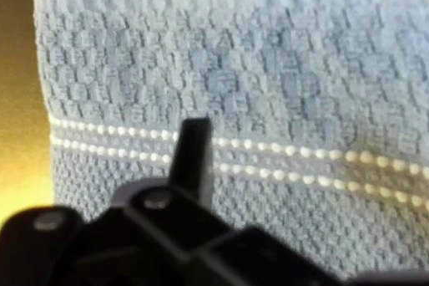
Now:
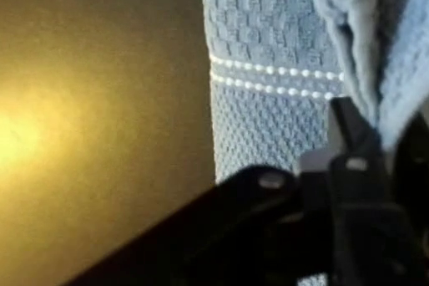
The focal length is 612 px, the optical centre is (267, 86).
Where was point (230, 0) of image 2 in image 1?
[59, 54]
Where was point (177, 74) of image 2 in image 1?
hidden
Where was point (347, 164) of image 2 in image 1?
on the gripper
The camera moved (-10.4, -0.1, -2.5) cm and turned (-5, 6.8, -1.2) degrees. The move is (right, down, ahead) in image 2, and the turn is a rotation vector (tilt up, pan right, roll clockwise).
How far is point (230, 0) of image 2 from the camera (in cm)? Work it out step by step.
Match in image 1: (59, 54)
Lens distortion: small
Without the rotation = (59, 54) rotated by (5, -6.8, 1.2) degrees = (-27, -8)
Disparity in x = -27 - 230 = -257 px
Pixels from centre = -27 - 267 = -294 px
Depth = (focal length × move right - pixels from centre × move ahead) / disparity = (612 × (-10.4) - (-294) × (-2.5)) / (-257) = (-6364.8 - 735) / (-257) = -7099.8 / (-257) = 27.6 cm
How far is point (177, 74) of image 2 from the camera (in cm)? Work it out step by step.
Match in image 1: hidden, so can't triangulate
Depth by eye ≈ 35.3 cm
